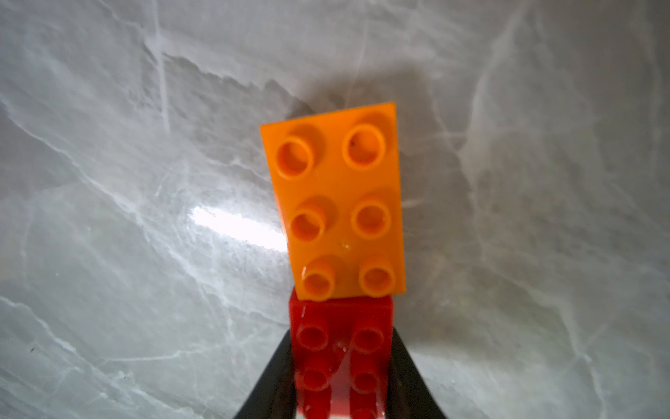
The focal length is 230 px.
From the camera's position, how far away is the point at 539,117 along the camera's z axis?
6.7 centimetres

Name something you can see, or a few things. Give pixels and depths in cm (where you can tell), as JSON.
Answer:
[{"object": "red lego brick", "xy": [341, 348], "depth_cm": 7.5}, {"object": "orange brick", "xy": [337, 204]}]

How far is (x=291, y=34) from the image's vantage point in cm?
6.5

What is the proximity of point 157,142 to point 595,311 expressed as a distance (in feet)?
0.54

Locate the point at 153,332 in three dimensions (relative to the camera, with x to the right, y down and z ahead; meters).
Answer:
(-0.082, 0.053, 0.108)

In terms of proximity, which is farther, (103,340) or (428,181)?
(103,340)

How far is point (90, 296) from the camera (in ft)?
0.34

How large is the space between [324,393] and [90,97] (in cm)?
12.0

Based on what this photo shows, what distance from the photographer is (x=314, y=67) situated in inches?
2.66

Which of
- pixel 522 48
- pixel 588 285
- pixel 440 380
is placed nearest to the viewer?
pixel 522 48

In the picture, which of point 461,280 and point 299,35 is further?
point 461,280

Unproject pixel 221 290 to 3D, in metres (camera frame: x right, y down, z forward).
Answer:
(-0.046, 0.031, 0.097)

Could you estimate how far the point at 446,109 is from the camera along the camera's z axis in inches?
2.70

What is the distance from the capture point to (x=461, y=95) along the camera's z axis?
0.07 m

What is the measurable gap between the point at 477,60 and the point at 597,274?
8.1 cm

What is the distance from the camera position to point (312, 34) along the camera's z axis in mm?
65

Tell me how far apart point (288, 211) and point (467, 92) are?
0.193ft

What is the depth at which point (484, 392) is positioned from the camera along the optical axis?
0.10 m
